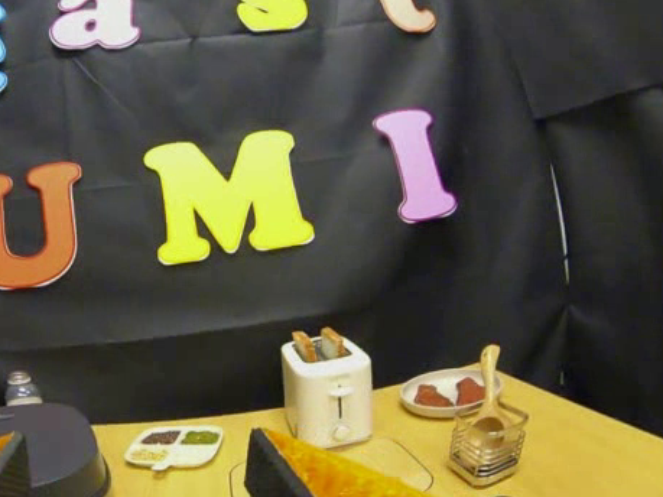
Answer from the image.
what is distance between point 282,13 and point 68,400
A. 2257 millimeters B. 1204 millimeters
B
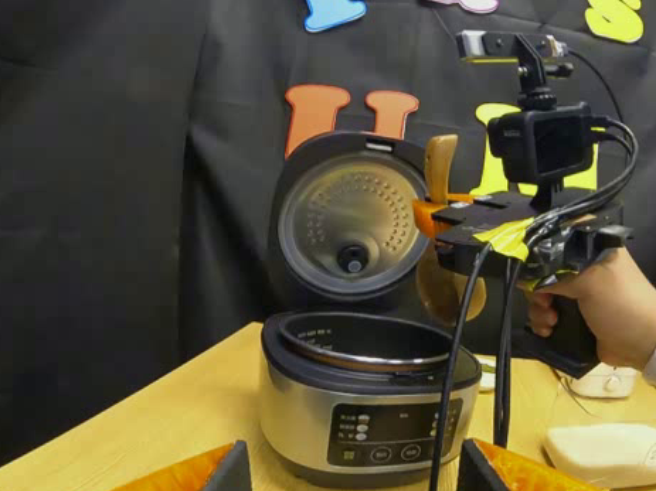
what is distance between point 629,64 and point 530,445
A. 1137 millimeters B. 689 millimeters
A
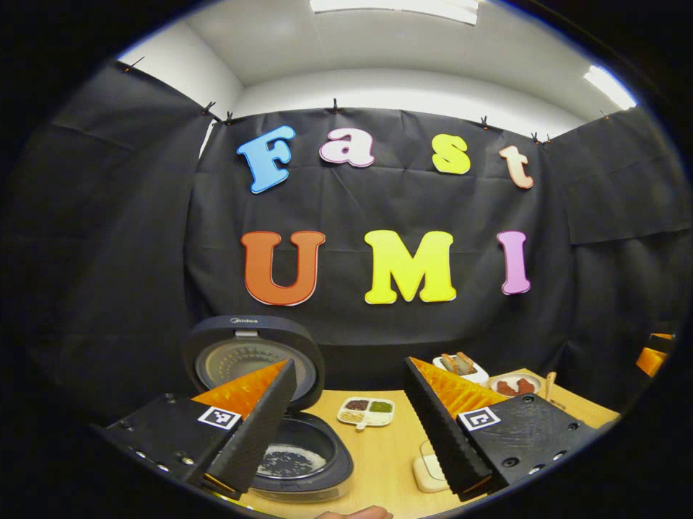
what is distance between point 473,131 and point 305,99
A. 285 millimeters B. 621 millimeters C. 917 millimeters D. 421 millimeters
C
